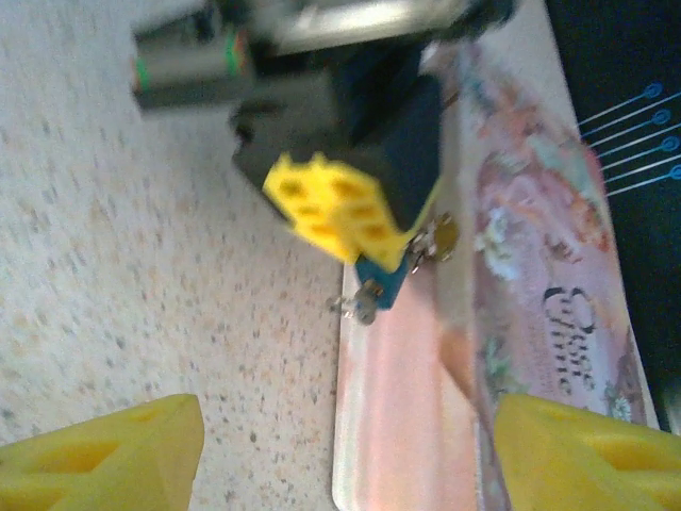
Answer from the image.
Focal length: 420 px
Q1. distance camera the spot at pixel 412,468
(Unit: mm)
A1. approximately 164 millimeters

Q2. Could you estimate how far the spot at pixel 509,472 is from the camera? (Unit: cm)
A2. approximately 8.8 centimeters

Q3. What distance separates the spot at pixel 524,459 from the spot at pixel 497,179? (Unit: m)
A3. approximately 0.155 meters

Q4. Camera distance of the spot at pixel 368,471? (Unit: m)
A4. approximately 0.184 meters

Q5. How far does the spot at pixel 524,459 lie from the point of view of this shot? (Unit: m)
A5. approximately 0.081 meters

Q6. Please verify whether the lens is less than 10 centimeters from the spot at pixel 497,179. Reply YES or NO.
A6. NO

